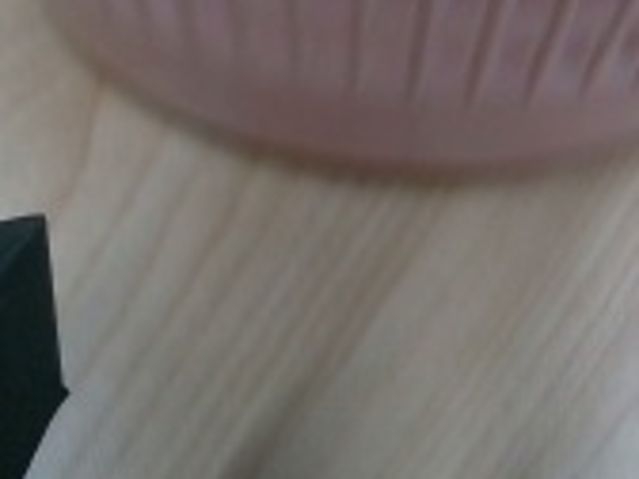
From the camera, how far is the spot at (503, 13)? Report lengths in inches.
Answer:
5.2 inches
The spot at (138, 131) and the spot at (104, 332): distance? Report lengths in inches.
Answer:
1.9 inches
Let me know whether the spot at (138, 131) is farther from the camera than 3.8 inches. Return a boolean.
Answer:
true
